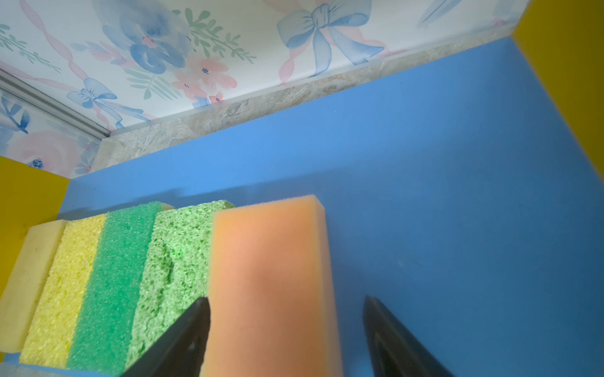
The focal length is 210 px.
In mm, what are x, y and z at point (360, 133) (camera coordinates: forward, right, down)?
(153, 54, -37)

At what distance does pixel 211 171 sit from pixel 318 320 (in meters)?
0.149

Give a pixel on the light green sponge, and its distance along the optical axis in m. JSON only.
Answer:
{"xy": [176, 261], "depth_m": 0.154}

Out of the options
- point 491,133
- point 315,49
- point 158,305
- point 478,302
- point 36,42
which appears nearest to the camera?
point 478,302

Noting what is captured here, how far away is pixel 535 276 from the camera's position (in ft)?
0.317

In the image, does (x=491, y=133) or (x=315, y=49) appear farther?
(x=315, y=49)

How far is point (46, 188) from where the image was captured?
0.895ft

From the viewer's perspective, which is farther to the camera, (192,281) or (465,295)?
(192,281)

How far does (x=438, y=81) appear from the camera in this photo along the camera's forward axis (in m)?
0.144

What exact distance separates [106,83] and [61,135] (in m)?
0.242

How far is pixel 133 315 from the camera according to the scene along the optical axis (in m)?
0.151

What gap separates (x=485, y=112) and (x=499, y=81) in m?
0.022

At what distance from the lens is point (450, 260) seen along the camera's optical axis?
0.110 metres

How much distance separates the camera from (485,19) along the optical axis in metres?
0.301

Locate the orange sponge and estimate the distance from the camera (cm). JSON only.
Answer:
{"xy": [267, 254], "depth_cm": 11.8}

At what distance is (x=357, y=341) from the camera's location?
11.4 cm

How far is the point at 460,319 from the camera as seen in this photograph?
0.102 m

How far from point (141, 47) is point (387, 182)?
484 mm

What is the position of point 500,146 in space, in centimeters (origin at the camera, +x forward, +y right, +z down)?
(11.8, 12.0, -2.2)
